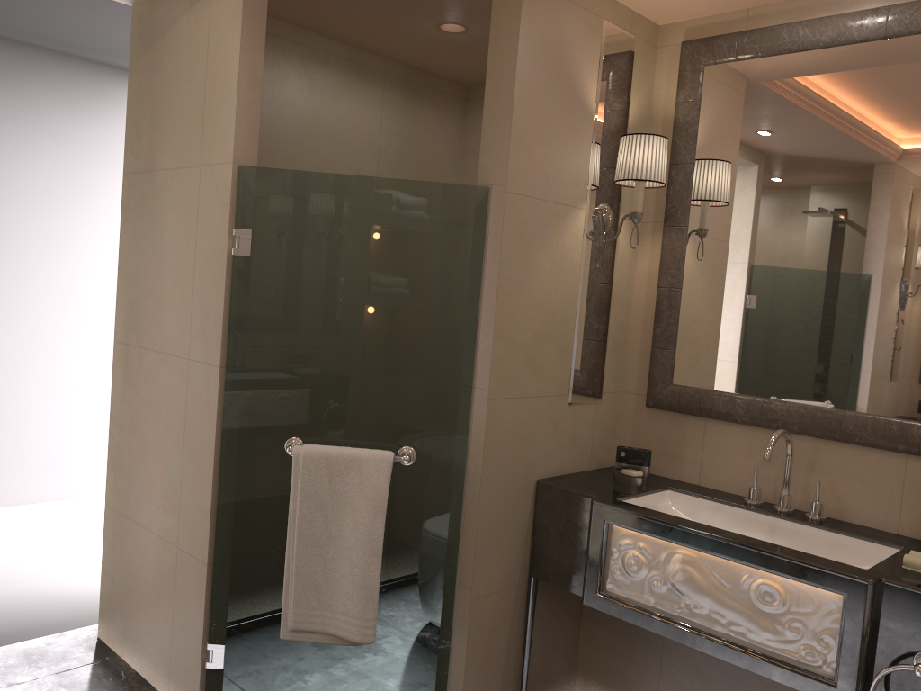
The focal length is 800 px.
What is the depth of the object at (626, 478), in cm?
275.4
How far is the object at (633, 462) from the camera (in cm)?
284.5
